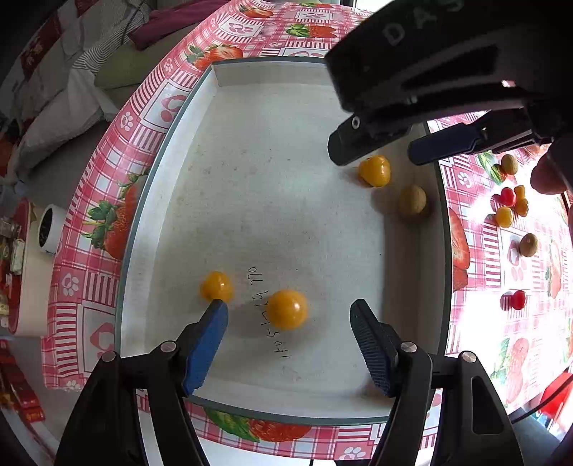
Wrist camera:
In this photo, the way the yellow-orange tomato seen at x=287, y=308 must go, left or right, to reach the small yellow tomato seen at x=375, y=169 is right.
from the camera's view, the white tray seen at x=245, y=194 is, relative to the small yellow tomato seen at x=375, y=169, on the left.
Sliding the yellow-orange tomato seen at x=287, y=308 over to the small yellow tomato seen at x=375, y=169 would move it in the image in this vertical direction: up.
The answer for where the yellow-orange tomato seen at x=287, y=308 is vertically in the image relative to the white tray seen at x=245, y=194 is down.
